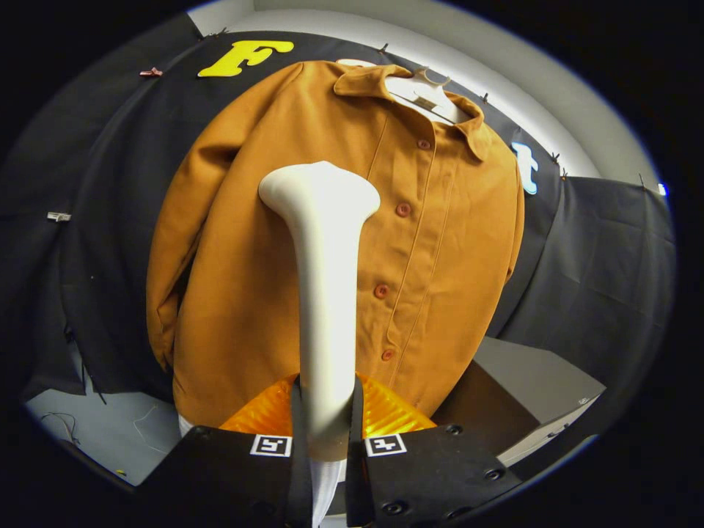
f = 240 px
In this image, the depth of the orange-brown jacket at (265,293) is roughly 8.0 inches.
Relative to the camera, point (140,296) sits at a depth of 19.3 inches.
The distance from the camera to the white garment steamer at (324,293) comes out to 4.4 inches.
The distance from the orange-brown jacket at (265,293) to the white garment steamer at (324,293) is 4.4 inches.
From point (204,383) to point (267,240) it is 7.3 inches.
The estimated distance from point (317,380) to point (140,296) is 28.0 inches.
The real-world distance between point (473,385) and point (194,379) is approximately 12.9 inches.
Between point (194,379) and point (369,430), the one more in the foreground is point (369,430).
